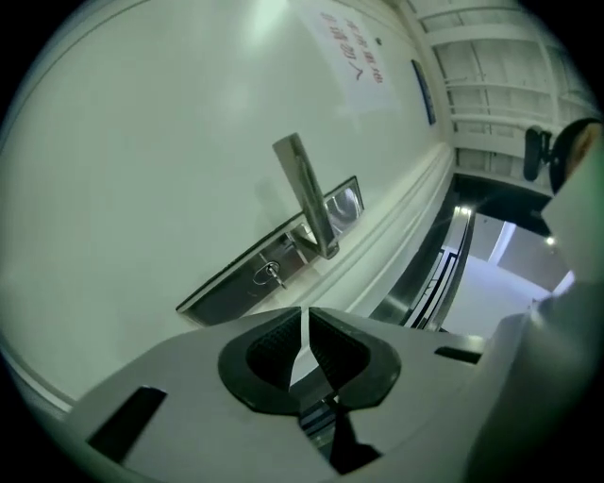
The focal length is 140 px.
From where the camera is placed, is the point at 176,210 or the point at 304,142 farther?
the point at 304,142

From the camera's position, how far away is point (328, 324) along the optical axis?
0.250ft

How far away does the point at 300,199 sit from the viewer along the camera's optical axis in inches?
5.20

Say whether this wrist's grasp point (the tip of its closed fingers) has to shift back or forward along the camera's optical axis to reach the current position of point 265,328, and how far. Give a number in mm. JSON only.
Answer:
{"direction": "back", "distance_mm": 42}

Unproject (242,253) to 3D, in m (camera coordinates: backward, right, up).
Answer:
(-0.164, -0.073, -0.015)

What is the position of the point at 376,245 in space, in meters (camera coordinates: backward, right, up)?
(-0.246, 0.136, -0.009)

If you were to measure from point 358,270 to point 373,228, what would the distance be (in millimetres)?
80

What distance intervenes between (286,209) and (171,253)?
5.60 inches

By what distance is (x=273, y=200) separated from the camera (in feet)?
0.540

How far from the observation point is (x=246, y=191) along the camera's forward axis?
0.479 ft

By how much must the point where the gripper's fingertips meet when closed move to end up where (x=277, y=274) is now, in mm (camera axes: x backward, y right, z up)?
(-79, -41, 8)

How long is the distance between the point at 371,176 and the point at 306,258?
200 mm

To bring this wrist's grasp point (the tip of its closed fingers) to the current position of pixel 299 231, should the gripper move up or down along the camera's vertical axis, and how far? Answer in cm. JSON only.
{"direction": "up", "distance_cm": 6.6}

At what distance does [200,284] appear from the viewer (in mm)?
146

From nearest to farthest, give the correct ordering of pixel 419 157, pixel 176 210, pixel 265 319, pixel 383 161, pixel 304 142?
1. pixel 265 319
2. pixel 176 210
3. pixel 304 142
4. pixel 383 161
5. pixel 419 157

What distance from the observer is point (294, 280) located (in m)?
0.207

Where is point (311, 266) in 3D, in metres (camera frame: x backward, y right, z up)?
(-0.215, 0.014, -0.039)

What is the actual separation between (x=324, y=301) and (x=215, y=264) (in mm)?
162

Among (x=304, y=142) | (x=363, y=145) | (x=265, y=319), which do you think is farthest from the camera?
(x=363, y=145)

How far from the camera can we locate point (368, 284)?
24.7 centimetres

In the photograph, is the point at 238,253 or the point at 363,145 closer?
the point at 238,253

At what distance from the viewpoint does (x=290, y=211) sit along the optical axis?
18.0 centimetres

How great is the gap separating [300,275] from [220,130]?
208 millimetres

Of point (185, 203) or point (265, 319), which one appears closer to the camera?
point (265, 319)

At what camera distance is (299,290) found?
20.1 cm

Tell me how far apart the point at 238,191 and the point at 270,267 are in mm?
101

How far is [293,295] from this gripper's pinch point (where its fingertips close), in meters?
0.094
